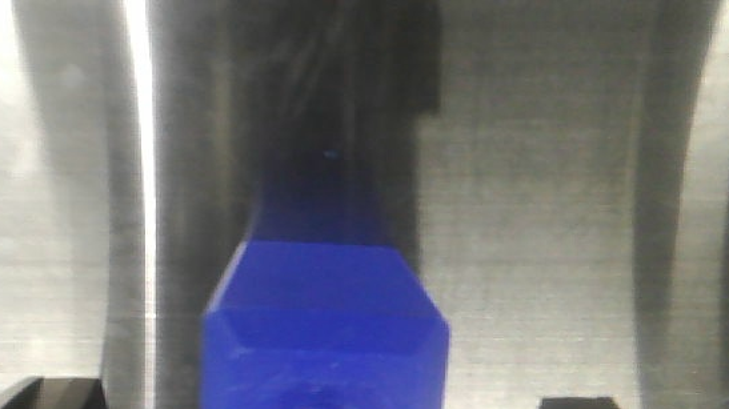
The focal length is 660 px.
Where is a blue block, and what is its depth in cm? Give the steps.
Pixel: (327, 339)
Edge pixels: (203, 381), (443, 391)
Span in pixels = √((443 - 203)² + (391 - 381)²) = 240 px
True span ≈ 4.2 cm
Distance from the camera = focal length × true span / span in pixels = 660 × 4.2 / 240 = 11.6 cm
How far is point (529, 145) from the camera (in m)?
0.17
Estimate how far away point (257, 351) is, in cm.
11.2
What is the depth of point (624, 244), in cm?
18.1
